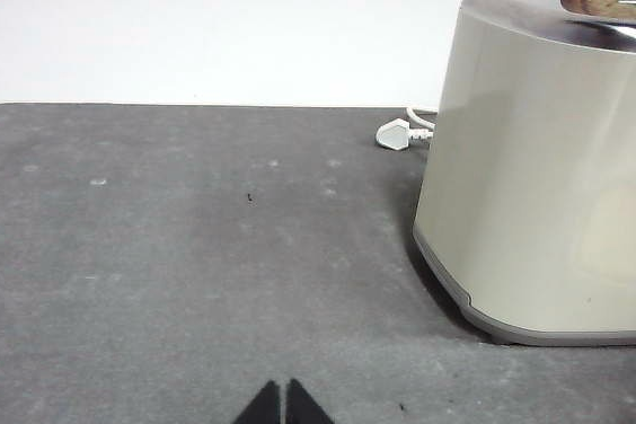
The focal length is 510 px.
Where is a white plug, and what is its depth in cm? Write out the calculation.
Pixel: (396, 134)
Edges: (397, 120), (408, 146)
Apparent size = √((408 − 397)² + (146 − 120)²) = 28 px
Real size ≈ 3.2 cm
Depth = focal length × real size / apparent size = 510 × 3.2 / 28 = 58.3 cm
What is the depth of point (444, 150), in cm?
33.1
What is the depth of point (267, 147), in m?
0.588
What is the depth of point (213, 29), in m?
0.663
